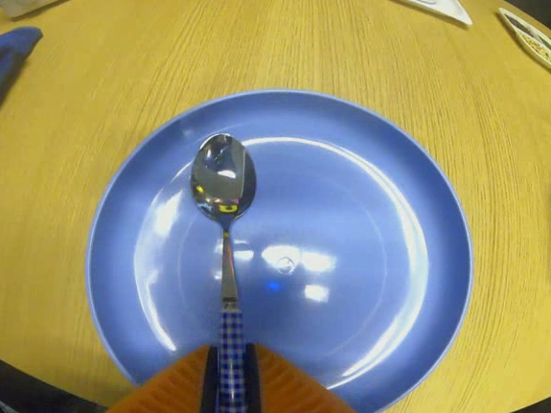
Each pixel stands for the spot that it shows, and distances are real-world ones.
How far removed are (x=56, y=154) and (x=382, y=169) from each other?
0.217 meters

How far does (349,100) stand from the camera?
0.199 metres

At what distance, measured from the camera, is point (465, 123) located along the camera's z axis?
203mm

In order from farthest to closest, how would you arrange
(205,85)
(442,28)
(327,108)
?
(442,28) → (205,85) → (327,108)

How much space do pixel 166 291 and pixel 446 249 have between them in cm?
15.7

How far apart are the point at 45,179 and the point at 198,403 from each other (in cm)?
18.8

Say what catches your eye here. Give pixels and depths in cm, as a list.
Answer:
- table (75, 157): 17.5 cm
- spoon (224, 186): 15.2 cm
- blue plate (381, 253): 16.3 cm

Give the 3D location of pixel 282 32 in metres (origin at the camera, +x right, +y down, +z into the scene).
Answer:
(0.011, -0.166, 0.217)

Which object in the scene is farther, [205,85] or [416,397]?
[205,85]

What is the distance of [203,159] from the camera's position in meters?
0.152

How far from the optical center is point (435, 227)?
0.534ft

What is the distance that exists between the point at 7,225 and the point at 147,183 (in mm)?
124

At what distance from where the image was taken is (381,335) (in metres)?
0.148

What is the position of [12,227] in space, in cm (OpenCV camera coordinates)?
(-18.1, 1.5, 15.6)

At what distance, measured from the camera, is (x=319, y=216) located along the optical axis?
0.166 meters

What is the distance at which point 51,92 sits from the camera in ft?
0.621

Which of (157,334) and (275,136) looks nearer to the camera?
(157,334)

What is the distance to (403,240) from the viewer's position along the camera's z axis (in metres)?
0.165
